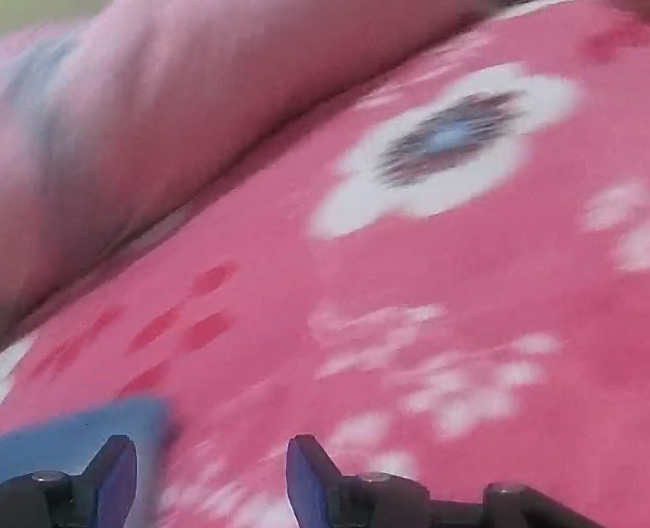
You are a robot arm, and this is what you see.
1. Distance of point (9, 498) from the lens?
[A] 16 cm
[B] 34 cm
[C] 8 cm
[C]
2. Compare the depth of point (193, 80) and point (429, 173). Which is farther?
[A] point (193, 80)
[B] point (429, 173)
[A]
3. the depth at point (601, 225)?
[A] 85 cm
[B] 146 cm
[C] 29 cm
[D] 50 cm
[C]
4. Find the distance between point (115, 271) and the camera.
[A] 73 cm
[B] 115 cm
[C] 46 cm
[A]
5. Do you think point (115, 295) or point (488, 454) is closer to the camera?
[A] point (488, 454)
[B] point (115, 295)
[A]
